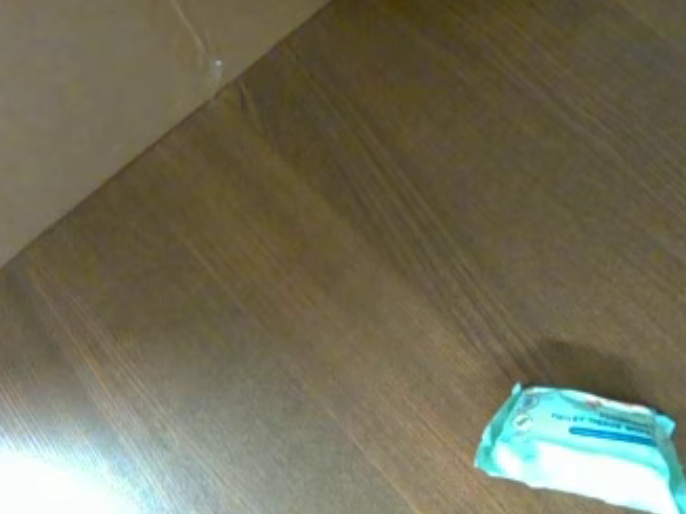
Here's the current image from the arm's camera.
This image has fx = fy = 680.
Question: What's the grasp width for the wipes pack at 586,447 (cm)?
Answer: roughly 6.0 cm

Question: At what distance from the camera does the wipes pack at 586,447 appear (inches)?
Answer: Around 15.3 in.

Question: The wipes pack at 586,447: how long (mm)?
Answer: It measures roughly 115 mm.

